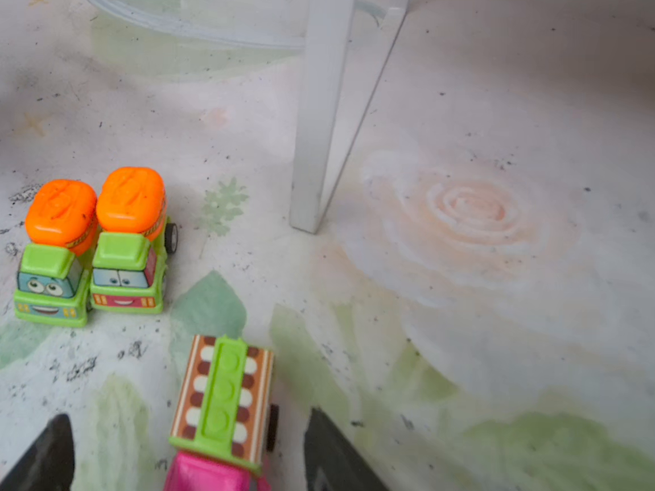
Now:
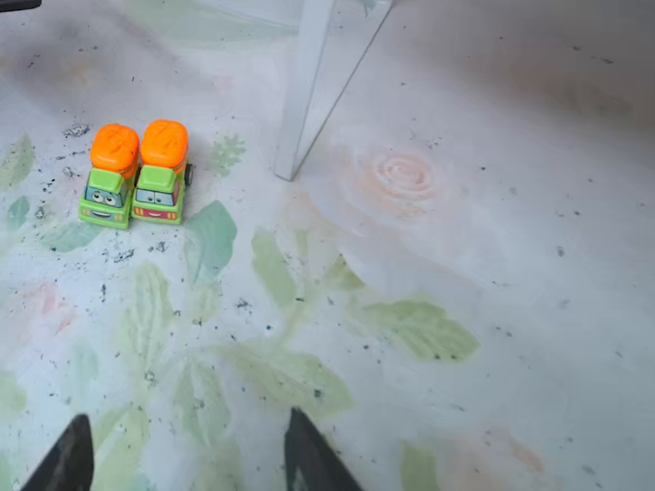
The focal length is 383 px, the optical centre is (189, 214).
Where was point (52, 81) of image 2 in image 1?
[3, 137]
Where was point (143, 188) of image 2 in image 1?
[101, 265]
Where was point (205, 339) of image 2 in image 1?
out of view
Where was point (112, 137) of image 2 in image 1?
[55, 198]
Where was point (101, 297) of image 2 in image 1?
hidden
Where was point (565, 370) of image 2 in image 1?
out of view
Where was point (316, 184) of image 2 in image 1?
[351, 234]
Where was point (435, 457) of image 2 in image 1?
out of view
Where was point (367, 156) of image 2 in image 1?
[417, 188]
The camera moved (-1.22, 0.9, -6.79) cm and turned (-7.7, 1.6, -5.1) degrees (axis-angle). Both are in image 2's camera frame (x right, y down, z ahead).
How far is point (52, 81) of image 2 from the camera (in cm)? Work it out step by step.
Same point in image 1: (3, 137)
Lens distortion: small, but non-square pixels can throw off triangulation
Depth ≈ 29.7 cm
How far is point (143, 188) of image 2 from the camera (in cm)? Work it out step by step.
Same point in image 1: (101, 265)
Lens distortion: small
Corrected for the turn = (101, 265) rotated by (7.7, -1.6, 5.1) degrees = (88, 205)
Disparity in x = 88 − 143 = -55 px
Pixels from centre = 88 − 189 = -101 px
Depth = (focal length × move right − pixels from centre × move ahead) ÷ disparity = (383 × (-1.22) − (-101) × (-6.79)) ÷ (-55) = (-467.26 − 685.79) ÷ (-55) = -1153.05 ÷ (-55) = 21.0 cm
